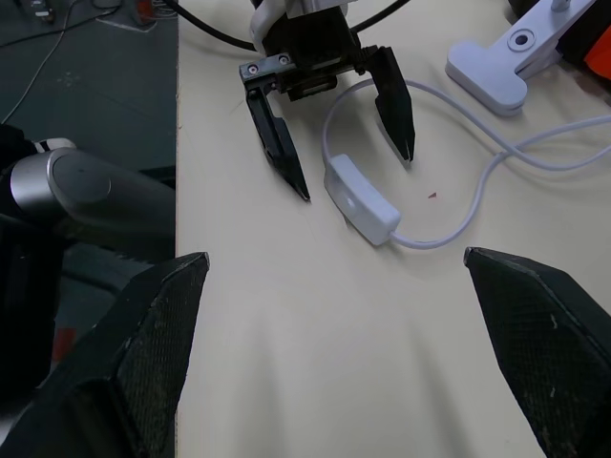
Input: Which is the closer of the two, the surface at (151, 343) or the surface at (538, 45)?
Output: surface at (151, 343)
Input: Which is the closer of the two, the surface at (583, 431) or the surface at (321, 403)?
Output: surface at (583, 431)
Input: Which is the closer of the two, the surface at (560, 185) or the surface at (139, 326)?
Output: surface at (139, 326)
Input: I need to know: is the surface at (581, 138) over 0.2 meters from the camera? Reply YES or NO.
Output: YES
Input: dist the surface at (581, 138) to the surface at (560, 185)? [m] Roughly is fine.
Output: 0.06
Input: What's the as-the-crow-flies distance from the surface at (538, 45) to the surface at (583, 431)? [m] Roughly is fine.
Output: 0.31
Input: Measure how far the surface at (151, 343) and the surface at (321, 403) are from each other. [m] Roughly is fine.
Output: 0.14
